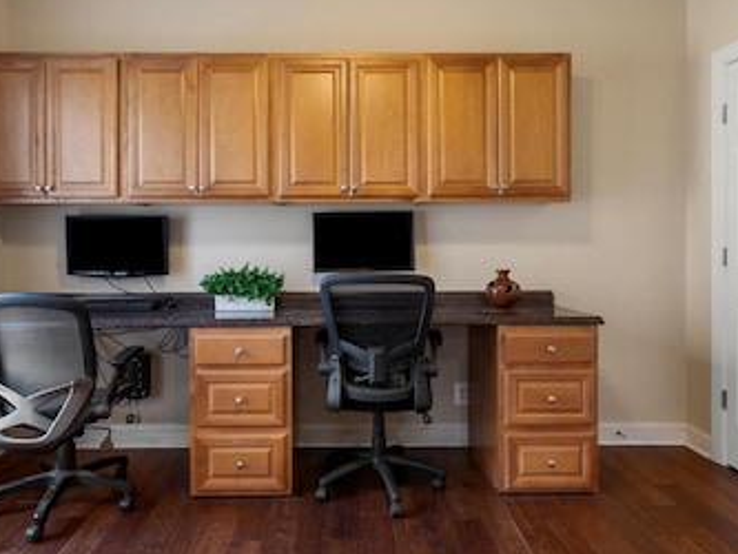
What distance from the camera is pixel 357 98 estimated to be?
3.05 meters

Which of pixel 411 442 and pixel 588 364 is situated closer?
pixel 588 364

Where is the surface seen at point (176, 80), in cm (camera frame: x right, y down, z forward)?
(-104, -107, 305)

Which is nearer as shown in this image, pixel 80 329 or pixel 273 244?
pixel 80 329

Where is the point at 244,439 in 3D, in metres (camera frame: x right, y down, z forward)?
(-0.59, 0.76, 2.84)

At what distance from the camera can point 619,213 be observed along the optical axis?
344 cm

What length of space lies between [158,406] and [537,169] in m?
2.59

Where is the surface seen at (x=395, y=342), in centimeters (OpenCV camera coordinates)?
(13, 29, 270)

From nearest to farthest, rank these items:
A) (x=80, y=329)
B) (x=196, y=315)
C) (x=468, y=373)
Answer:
(x=80, y=329) → (x=196, y=315) → (x=468, y=373)

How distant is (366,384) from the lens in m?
2.74

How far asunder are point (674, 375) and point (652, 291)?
1.71ft

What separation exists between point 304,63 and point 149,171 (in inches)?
40.3

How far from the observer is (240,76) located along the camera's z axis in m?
3.04

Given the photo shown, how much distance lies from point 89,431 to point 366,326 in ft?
6.42

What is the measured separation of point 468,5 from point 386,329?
2.04 metres

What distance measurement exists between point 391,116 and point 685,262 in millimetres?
1993

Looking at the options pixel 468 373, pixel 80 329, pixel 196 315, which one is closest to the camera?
pixel 80 329

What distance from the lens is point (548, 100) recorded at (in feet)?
10.0

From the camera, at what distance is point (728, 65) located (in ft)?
9.98

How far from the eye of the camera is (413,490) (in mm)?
2945

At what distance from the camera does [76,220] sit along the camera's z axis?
10.9 feet

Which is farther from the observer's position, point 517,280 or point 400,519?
point 517,280

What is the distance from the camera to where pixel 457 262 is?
346 centimetres
